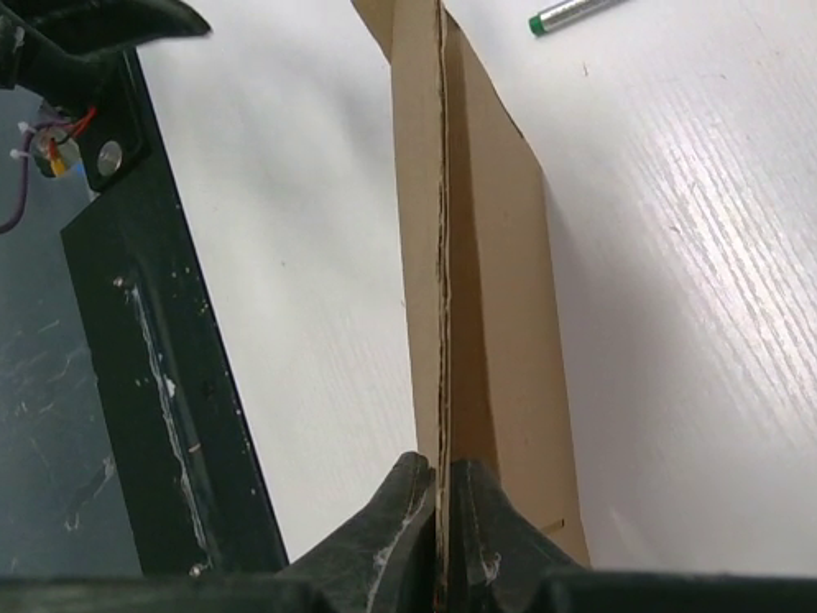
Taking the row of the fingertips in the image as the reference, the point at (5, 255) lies above it.
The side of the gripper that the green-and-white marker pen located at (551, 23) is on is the right.
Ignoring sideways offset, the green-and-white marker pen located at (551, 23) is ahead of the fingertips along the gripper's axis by 31.3 centimetres.
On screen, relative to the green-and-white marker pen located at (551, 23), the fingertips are lower.
